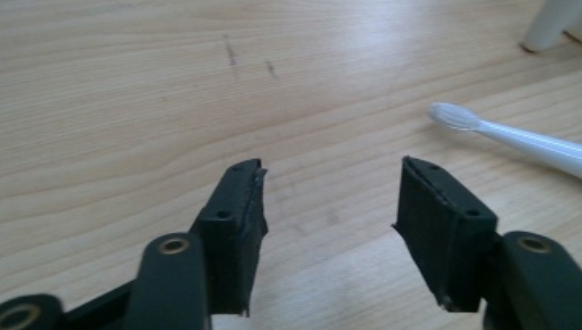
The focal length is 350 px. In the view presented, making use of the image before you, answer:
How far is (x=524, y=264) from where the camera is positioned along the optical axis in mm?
60

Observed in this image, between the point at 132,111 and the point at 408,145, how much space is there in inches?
5.76

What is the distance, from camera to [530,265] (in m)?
0.060

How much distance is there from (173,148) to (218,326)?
0.087 m

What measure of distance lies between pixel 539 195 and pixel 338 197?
0.325ft

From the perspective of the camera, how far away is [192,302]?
55mm

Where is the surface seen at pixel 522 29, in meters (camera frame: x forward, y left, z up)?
(0.235, -0.161, 0.094)

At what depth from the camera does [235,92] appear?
193 mm

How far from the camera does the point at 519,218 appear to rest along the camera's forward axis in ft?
0.516

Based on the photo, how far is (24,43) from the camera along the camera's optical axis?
21.0 cm

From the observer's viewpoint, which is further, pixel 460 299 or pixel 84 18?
pixel 84 18

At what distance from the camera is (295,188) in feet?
0.532

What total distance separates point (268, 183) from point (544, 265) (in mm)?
118

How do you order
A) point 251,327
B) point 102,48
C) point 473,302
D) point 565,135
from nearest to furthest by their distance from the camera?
1. point 473,302
2. point 251,327
3. point 565,135
4. point 102,48

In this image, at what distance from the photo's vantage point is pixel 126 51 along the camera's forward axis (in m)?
0.209

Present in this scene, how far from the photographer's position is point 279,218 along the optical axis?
0.154m

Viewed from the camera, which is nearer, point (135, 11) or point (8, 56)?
point (8, 56)

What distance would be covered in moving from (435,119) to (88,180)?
175 millimetres

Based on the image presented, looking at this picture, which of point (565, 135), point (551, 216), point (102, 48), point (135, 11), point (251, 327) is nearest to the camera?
point (251, 327)

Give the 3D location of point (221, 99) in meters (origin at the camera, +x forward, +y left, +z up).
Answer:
(0.191, 0.038, 0.036)

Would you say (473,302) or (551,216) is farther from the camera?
(551,216)

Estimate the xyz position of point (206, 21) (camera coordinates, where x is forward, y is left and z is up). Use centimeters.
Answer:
(22.7, 5.5, 9.4)

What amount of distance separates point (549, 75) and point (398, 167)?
0.425ft
